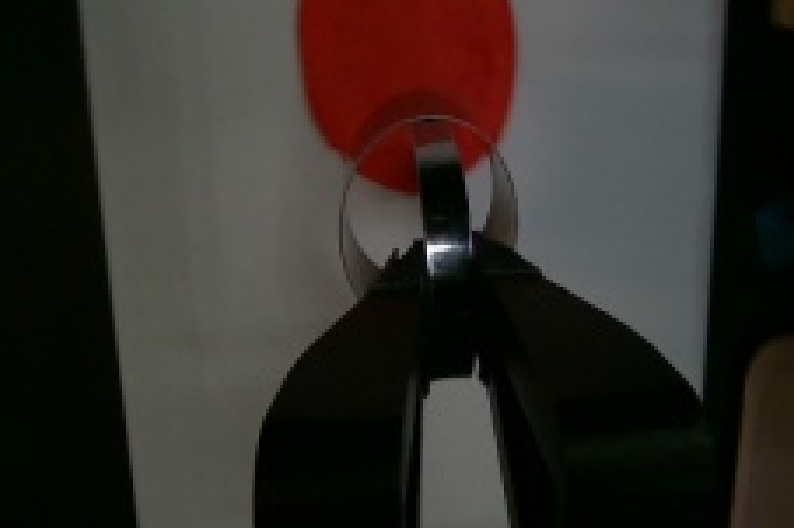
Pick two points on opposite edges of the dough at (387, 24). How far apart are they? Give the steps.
Actual span ≈ 9.0 cm
Edges: (298, 17), (514, 36)
Apparent span = √((514 − 298)² + (36 − 17)²) = 217 px
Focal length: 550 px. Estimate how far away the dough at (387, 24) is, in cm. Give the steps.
Distance = focal length × actual span / apparent span = 550 × 9.0 / 217 = 22.8 cm
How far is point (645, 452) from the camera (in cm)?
7.0
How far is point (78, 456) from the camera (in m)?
0.24
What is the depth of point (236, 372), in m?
0.25
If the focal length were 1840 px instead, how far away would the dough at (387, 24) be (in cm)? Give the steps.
Distance = focal length × actual span / apparent span = 1840 × 9.0 / 217 = 76.3 cm
